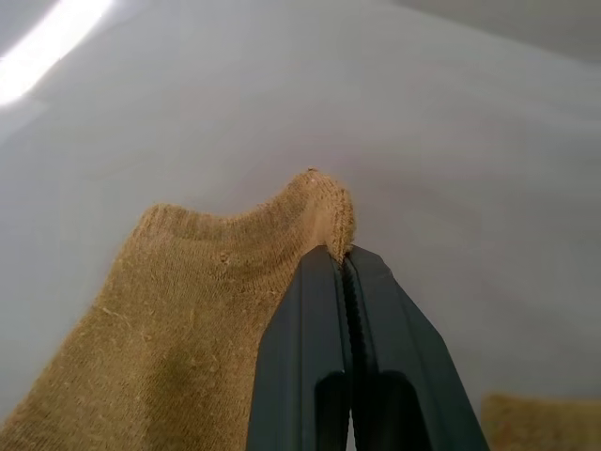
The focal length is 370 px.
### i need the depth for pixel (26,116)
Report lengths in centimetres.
18.1 centimetres

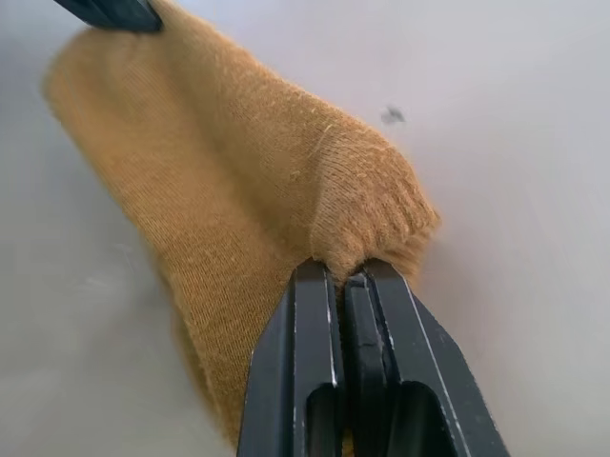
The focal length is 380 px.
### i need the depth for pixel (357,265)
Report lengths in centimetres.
8.3 centimetres

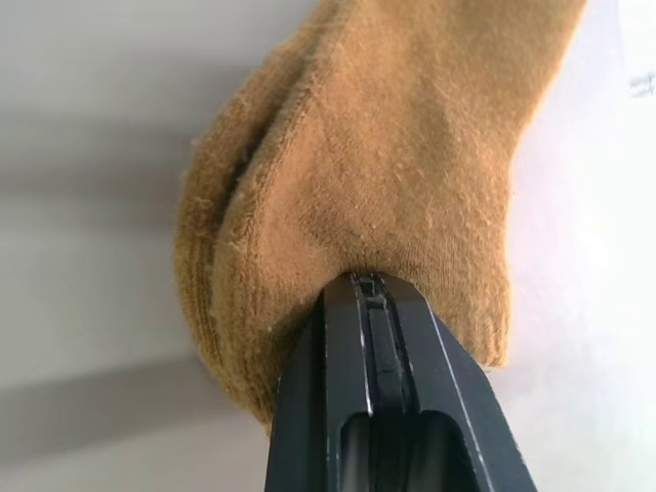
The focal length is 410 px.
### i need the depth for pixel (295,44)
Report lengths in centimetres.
8.7 centimetres

